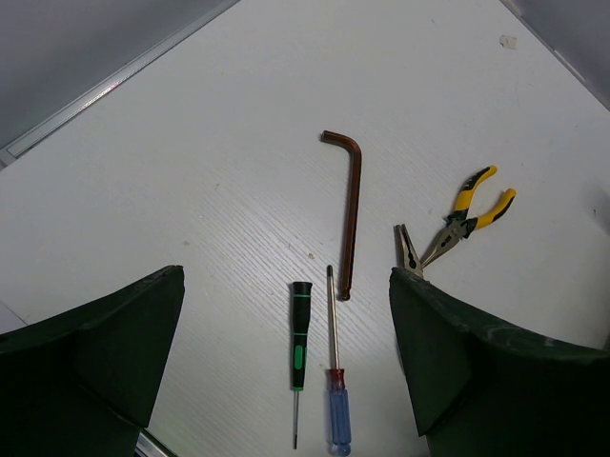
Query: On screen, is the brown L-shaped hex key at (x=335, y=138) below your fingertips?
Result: no
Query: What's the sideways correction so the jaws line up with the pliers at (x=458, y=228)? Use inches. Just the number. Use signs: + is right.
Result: +7.3
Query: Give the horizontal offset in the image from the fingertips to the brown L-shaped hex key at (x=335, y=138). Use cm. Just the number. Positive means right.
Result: +4.5
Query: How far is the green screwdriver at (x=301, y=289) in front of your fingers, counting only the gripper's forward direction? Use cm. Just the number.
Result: 9.9
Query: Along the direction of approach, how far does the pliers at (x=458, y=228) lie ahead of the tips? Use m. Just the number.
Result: 0.188
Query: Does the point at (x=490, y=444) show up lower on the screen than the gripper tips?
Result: yes
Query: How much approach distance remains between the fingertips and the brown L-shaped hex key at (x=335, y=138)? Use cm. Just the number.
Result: 25.4
